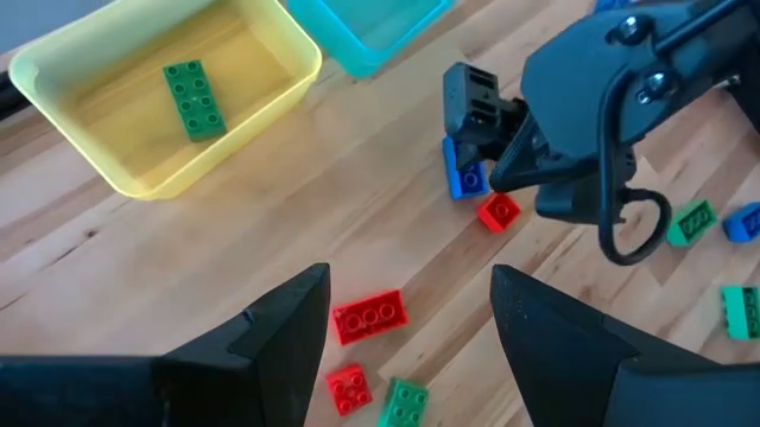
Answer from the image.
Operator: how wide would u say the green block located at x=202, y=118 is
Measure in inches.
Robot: It's about 1.2 inches across.
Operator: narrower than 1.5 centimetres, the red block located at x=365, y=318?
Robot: no
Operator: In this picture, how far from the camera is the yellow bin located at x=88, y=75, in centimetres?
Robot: It's roughly 30.8 centimetres from the lens.
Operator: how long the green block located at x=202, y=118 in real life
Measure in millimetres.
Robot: That's around 67 millimetres.
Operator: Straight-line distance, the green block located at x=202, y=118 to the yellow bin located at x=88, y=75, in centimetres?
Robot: Around 9.2 centimetres.
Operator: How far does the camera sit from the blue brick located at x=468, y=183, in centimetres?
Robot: Depth: 39.2 centimetres.
